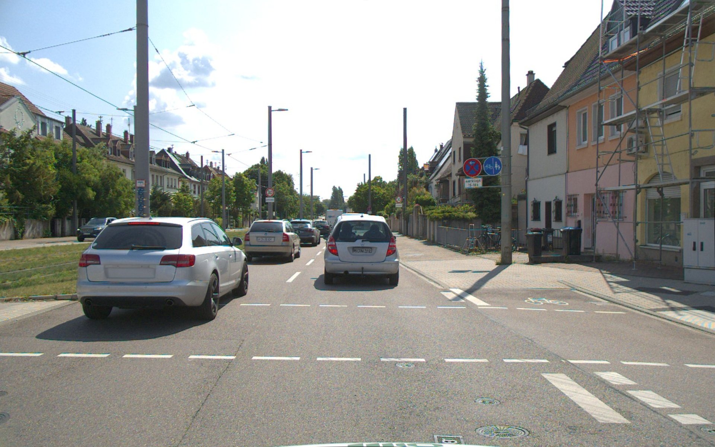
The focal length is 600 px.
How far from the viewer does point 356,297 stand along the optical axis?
1172 centimetres

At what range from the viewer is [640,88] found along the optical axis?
1668 cm

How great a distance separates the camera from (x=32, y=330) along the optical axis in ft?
26.9

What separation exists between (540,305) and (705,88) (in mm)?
7237

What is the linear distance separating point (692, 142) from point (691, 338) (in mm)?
9842

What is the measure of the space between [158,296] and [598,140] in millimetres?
15766

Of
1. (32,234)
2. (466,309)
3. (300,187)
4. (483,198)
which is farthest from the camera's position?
(300,187)

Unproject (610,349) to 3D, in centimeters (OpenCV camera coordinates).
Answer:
(304, 152, 738)

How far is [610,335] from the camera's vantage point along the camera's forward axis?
27.3ft

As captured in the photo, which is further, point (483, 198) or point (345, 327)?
point (483, 198)

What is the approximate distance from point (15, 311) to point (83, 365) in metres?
4.12

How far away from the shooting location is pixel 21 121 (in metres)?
53.7

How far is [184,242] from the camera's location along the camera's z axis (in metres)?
7.93

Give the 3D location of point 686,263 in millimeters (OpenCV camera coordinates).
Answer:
(7438, 947, 13830)

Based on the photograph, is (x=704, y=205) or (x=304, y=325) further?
(x=704, y=205)

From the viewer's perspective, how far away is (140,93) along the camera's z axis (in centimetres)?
1617

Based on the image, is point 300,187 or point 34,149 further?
point 300,187

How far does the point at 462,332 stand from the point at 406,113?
47.2 m

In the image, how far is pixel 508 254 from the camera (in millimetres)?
23137

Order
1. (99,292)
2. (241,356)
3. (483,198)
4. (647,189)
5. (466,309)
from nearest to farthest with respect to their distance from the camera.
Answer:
(241,356) < (99,292) < (466,309) < (647,189) < (483,198)

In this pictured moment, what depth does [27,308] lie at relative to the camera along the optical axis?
32.2 ft

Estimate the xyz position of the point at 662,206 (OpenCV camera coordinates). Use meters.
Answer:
(8.33, -0.35, 16.73)

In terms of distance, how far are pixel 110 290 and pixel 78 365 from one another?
1389 mm
